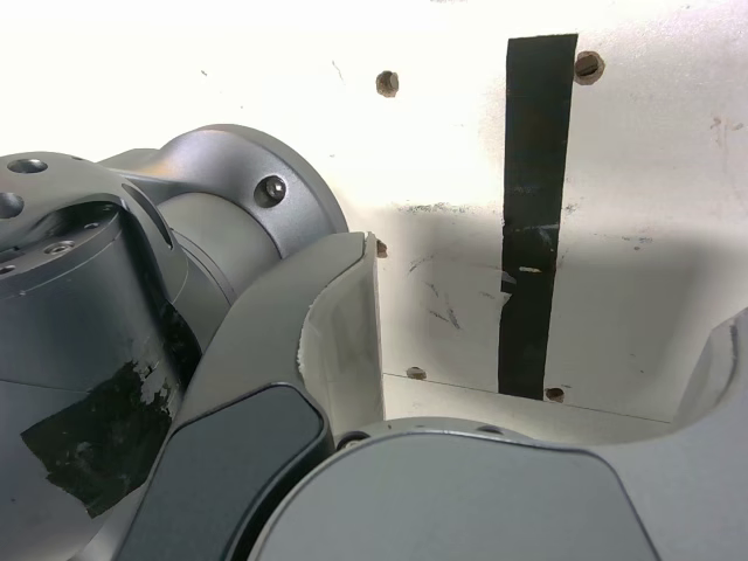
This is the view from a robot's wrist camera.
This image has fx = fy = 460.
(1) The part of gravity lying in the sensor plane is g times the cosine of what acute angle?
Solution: approximately 52 deg
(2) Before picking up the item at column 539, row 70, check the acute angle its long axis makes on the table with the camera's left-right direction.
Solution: approximately 83 deg
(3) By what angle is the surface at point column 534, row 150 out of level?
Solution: approximately 1 deg
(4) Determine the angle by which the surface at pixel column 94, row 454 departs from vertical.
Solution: approximately 21 deg
